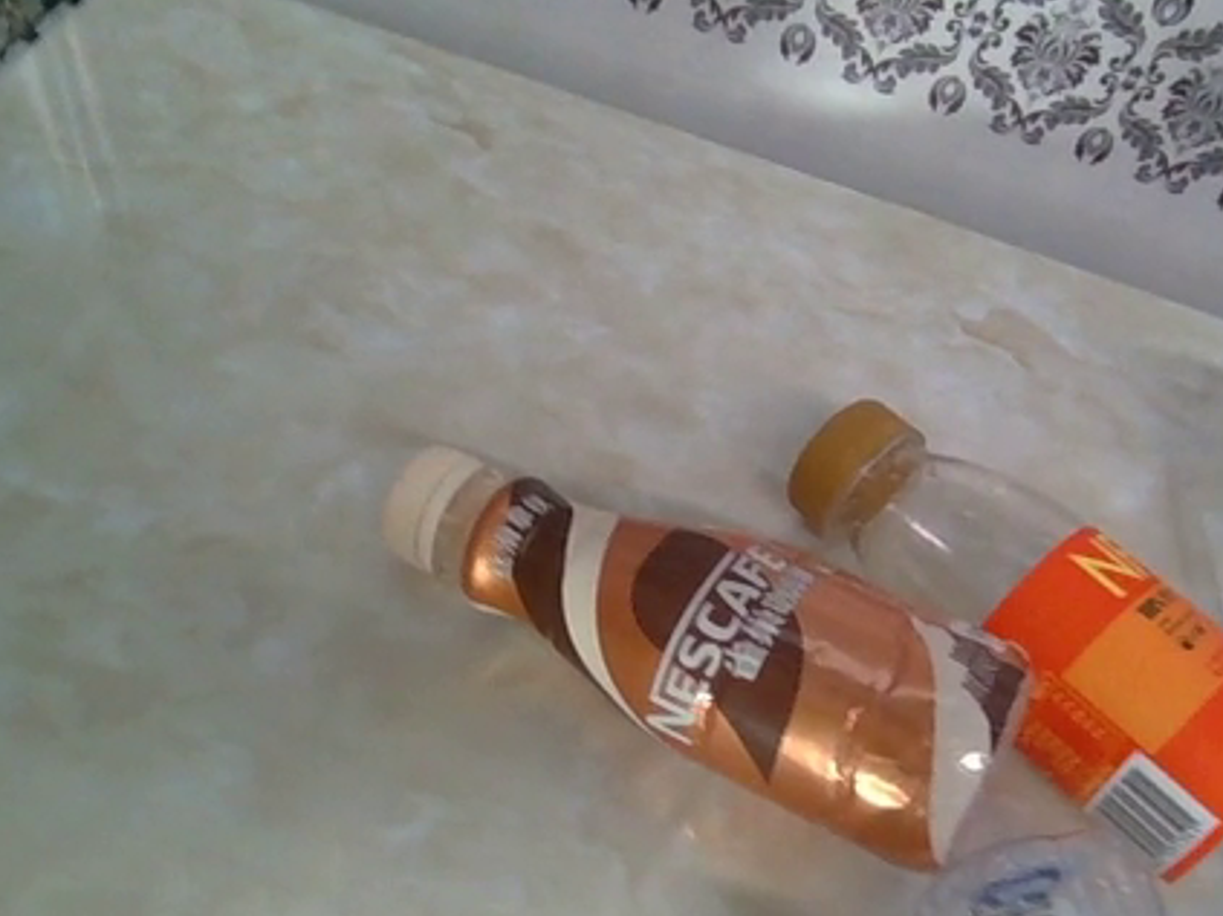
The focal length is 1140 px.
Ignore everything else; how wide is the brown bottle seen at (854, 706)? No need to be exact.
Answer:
2 in
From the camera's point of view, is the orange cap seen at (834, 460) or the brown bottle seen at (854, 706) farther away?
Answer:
The more distant is the orange cap.
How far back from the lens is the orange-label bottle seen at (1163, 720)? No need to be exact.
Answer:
11 in from the camera.
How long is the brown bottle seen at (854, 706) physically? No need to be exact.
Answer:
I'd say 6 in.
